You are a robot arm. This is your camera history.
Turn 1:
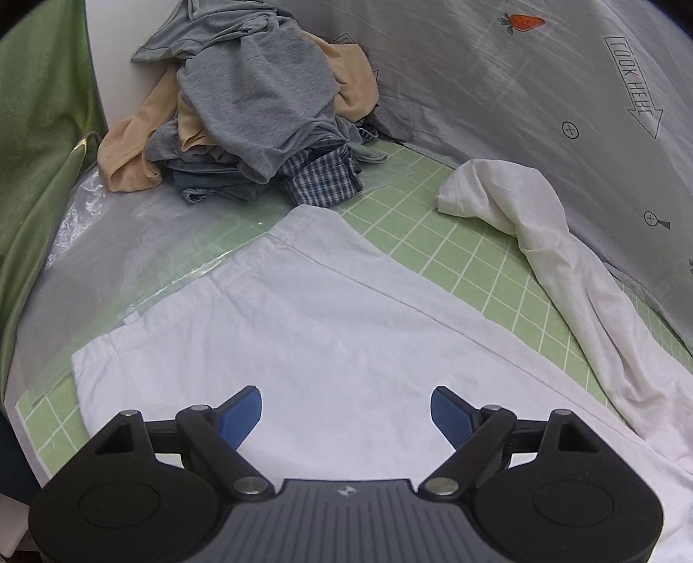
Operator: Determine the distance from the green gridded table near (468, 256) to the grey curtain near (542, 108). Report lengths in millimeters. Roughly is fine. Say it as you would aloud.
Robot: two hundred eighty-four millimetres
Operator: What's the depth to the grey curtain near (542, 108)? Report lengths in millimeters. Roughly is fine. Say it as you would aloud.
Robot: three hundred forty-seven millimetres
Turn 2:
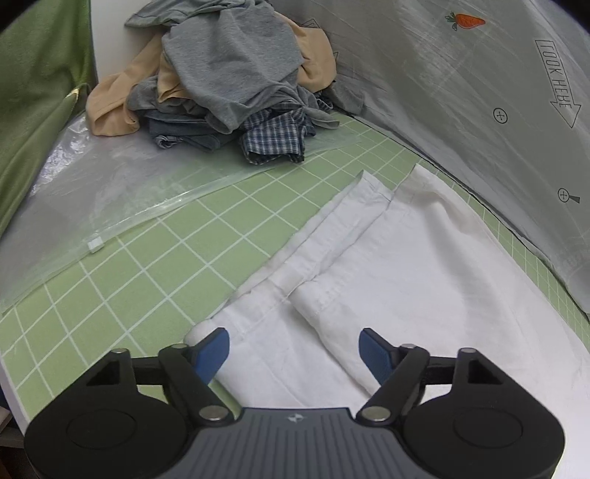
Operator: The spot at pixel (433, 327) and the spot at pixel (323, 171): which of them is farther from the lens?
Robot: the spot at pixel (323, 171)
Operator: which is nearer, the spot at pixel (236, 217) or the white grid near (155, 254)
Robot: the white grid near (155, 254)
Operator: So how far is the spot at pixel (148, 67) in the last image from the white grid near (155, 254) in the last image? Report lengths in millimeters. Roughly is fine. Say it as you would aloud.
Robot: three hundred fifty-seven millimetres
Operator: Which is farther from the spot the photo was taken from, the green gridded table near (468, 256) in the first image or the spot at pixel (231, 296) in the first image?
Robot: the green gridded table near (468, 256) in the first image
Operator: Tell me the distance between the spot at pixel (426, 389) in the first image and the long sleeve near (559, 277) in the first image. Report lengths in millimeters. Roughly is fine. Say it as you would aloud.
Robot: two hundred thirty-one millimetres
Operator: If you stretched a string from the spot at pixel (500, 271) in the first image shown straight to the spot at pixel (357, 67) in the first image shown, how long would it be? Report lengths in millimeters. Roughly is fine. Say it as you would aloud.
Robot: four hundred two millimetres
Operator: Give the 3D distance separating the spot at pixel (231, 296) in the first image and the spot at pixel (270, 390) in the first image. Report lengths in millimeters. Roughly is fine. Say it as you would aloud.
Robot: ninety-eight millimetres
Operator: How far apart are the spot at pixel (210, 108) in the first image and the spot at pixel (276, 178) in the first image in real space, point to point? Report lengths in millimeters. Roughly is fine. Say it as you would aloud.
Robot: one hundred twenty-four millimetres
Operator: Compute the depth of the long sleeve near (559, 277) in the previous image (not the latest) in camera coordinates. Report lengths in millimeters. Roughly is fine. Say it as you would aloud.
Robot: three hundred twenty-eight millimetres
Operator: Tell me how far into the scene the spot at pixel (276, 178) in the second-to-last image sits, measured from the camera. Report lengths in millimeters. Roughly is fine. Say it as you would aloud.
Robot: three hundred sixty millimetres
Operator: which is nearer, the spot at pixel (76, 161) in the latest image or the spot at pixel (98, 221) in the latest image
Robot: the spot at pixel (98, 221) in the latest image
